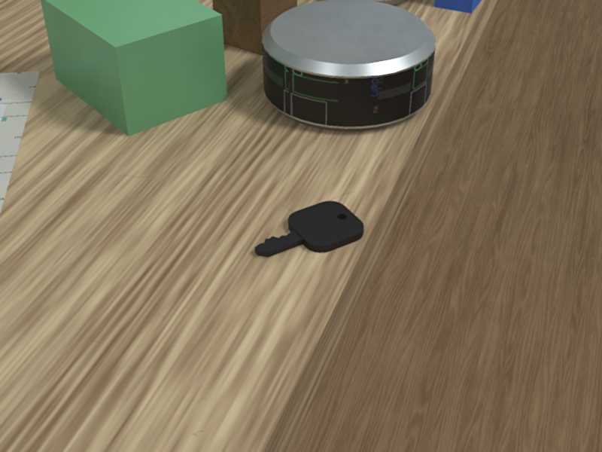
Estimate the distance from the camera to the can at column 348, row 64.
About 14.8 in.
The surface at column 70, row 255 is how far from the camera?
About 12.7 in.
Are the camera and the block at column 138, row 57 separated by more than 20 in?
No.
